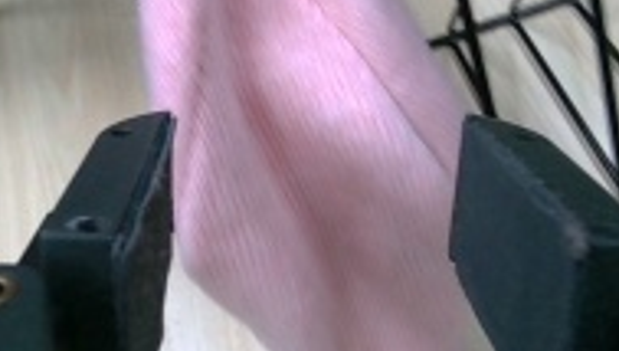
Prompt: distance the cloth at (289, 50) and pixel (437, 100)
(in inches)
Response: Straight line: 1.3 inches.

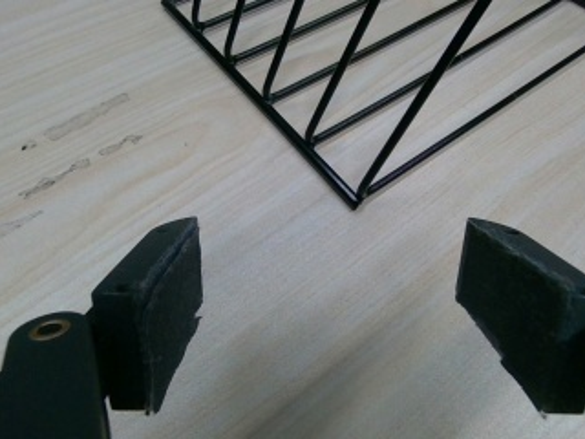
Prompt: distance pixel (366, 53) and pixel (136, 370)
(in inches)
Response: Straight line: 7.3 inches.

